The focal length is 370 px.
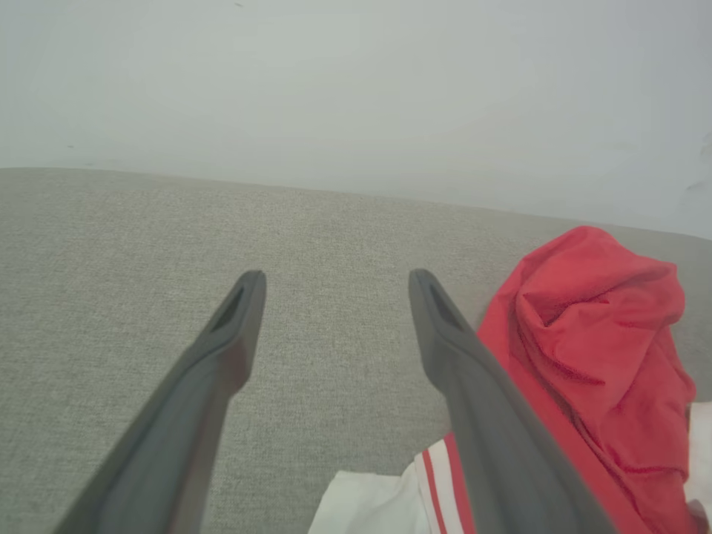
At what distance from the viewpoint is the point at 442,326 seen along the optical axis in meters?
0.082

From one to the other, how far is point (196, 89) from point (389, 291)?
1.438ft

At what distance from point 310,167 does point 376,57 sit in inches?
7.67

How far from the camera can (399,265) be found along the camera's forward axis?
1.060ft

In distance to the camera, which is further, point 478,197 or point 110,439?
point 478,197

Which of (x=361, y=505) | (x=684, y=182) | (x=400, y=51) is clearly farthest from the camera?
(x=684, y=182)

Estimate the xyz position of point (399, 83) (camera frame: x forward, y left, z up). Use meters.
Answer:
(0.526, -0.064, 0.272)

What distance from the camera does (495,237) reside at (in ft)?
1.313

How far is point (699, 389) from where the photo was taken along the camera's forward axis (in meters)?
0.272

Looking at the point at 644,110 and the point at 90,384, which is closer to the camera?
the point at 90,384

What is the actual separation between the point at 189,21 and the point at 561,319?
55.3cm

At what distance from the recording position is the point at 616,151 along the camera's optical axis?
2.031 feet

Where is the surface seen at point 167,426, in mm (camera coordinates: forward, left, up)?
(62, 32, -27)

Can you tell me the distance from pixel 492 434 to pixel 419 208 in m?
0.399

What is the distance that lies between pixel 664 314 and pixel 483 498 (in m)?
0.303

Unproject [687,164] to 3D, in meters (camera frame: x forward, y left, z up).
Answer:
(0.642, -0.607, 0.188)

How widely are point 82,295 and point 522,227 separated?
1.434 ft

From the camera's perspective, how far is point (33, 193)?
0.339m

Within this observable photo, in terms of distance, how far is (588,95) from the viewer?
1.825ft

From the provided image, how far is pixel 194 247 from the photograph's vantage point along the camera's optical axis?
30.0 cm

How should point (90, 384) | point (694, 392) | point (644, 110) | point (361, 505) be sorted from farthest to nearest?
point (644, 110) → point (694, 392) → point (90, 384) → point (361, 505)

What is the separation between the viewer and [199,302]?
0.833 ft
